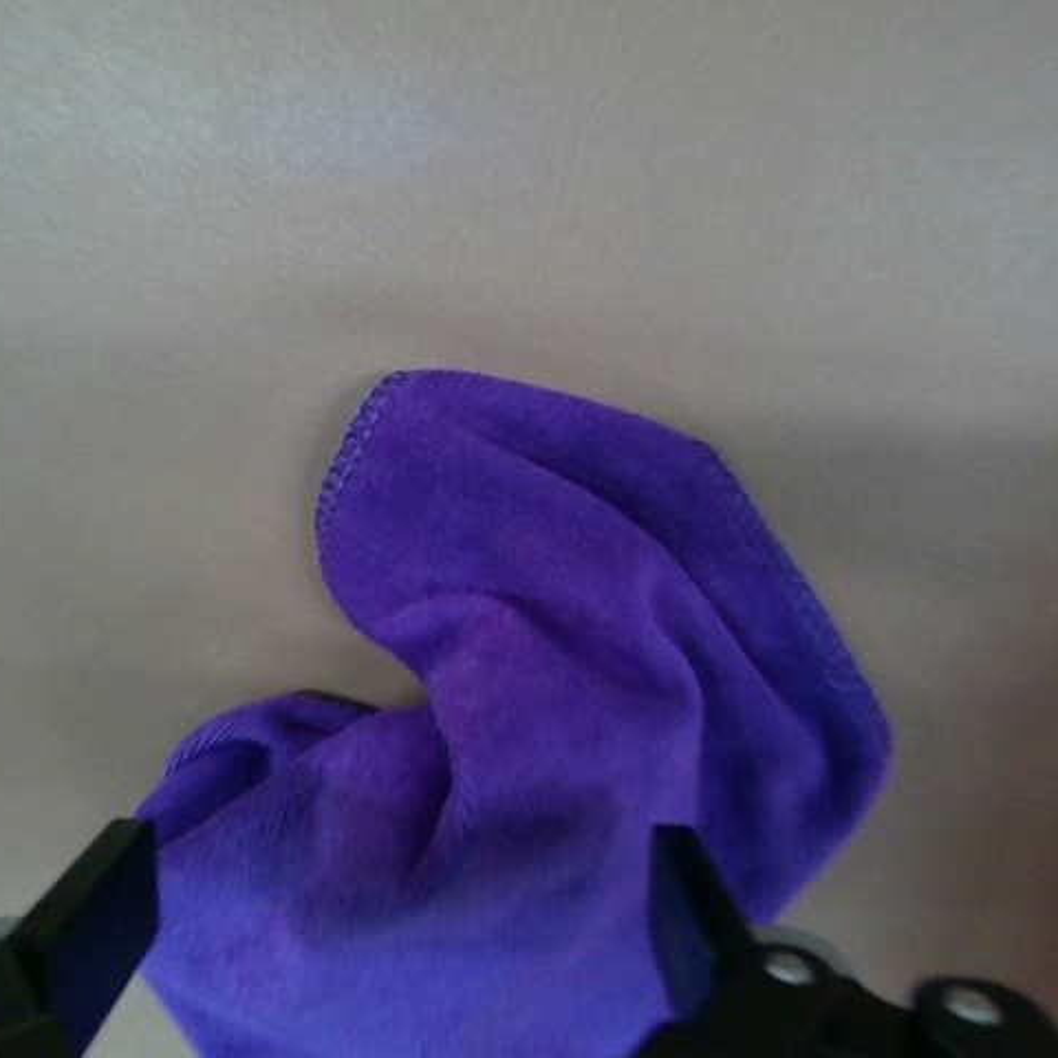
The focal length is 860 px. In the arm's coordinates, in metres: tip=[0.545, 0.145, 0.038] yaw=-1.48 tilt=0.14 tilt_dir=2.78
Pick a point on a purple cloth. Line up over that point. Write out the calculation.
Purple cloth: pixel (574, 662)
Spot straight below the gripper: (418, 809)
Gap right in the image ~ 0.031 m
Gap up in the image ~ 0.030 m
Image right, in the arm's axes = (cos(yaw), sin(yaw)) = (cos(-1.48), sin(-1.48)) = (0.091, -0.996)
Image up, in the arm's axes = (-sin(yaw), cos(yaw)) = (0.996, 0.091)
Move = gap right * image right + gap up * image up = 0.031 * (0.091, -0.996) + 0.030 * (0.996, 0.091) = (0.033, -0.028) m
Target = tip + move = (0.545, 0.145) + (0.033, -0.028) = (0.578, 0.117) m
Distance to move = sqrt(0.033**2 + (-0.028)**2) = 0.043 m
Lined up before moving (within 0.02 m)? 0.043 >= 0.02, so no
